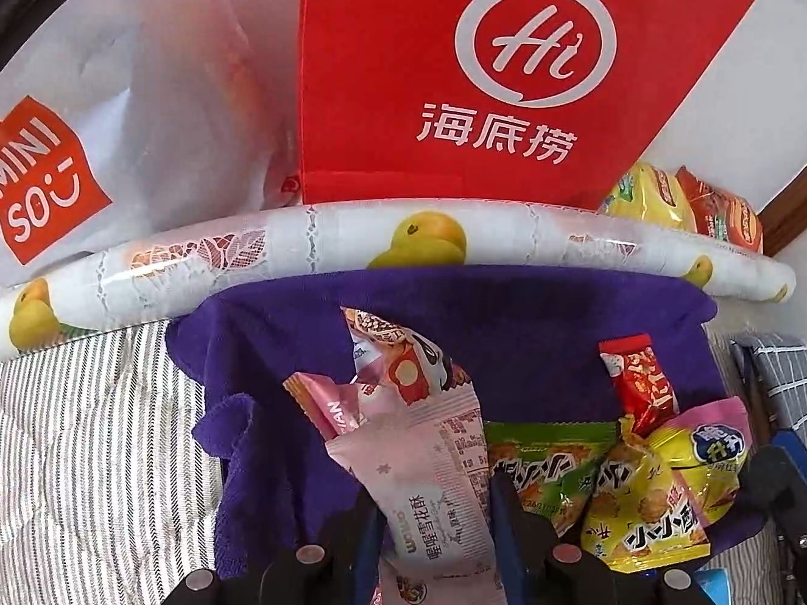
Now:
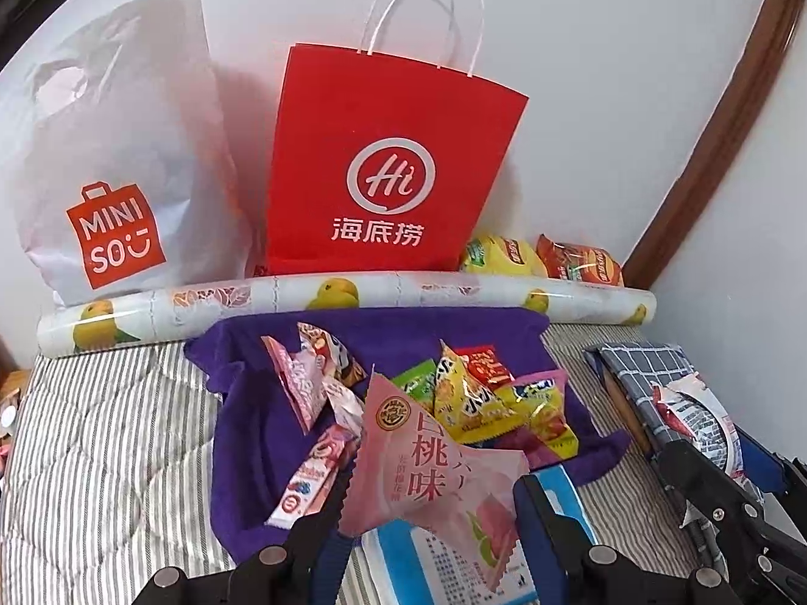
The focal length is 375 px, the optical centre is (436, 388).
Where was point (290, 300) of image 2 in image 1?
[340, 253]
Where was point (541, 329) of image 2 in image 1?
[705, 317]
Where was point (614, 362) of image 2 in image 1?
[768, 371]
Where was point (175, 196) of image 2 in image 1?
[100, 89]
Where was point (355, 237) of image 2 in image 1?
[460, 137]
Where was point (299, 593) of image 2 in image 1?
on the gripper
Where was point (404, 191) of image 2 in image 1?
[559, 72]
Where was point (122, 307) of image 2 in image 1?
[61, 289]
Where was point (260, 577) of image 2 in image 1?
on the gripper
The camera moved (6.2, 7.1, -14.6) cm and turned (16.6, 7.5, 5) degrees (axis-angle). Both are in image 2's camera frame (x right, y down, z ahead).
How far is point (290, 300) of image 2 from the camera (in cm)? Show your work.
Match in image 1: (340, 253)
Lens distortion: too large to triangulate
Estimated depth ~ 32.2 cm
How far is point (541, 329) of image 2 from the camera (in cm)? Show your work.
Match in image 1: (705, 317)
Lens distortion: too large to triangulate
Estimated depth ~ 42.7 cm
